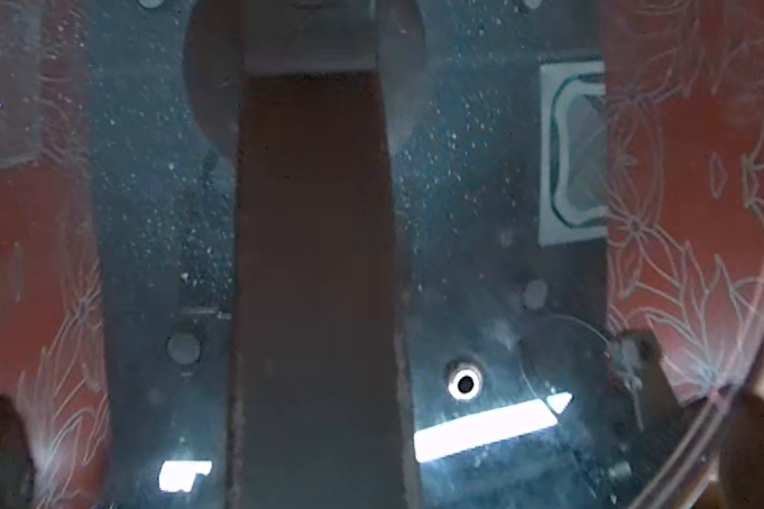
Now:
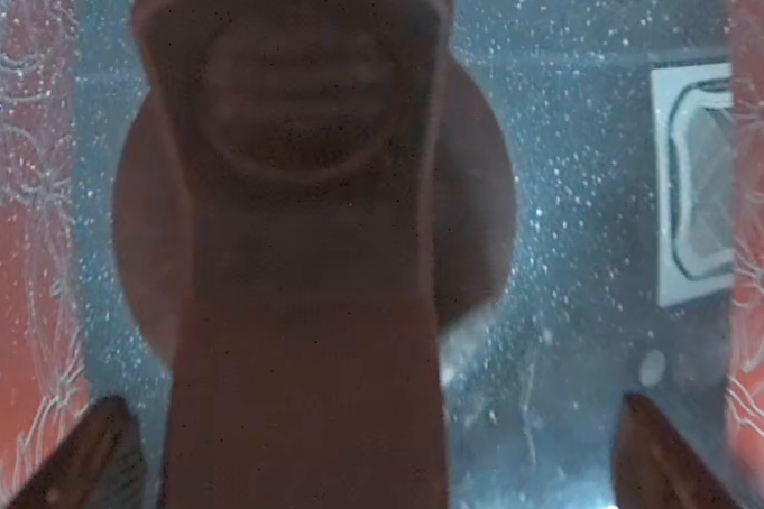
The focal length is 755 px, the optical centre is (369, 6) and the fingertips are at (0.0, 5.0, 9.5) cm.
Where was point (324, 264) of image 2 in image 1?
[323, 50]
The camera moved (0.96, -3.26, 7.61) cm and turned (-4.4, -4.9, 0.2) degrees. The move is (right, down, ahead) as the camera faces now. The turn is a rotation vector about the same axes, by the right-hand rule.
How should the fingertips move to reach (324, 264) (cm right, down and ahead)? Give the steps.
Same point in image 1: (323, 50)
Lens distortion: small
Without the rotation = (323, 50) rotated by (4.4, 4.9, -0.2) degrees = (388, -8)
Shift in y = -8 - 264 = -272 px
Pixels from centre = -8 - 6 = -14 px
Depth = (focal length * move down - pixels from centre * move ahead) / shift = (755 * (-3.26) - (-14) * 7.61) / (-272) = (-2461.3 - (-106.54)) / (-272) = -2354.76 / (-272) = 8.7 cm
Right of the camera: about -0.5 cm
Down from the camera: about 2.8 cm
From the fingertips = (right, down, depth) - fingertips = (-0.5, 2.8, 8.7) - (0.0, 5.0, 9.5) = (-0.5, -2.2, -0.8) cm
Between the fingers? no
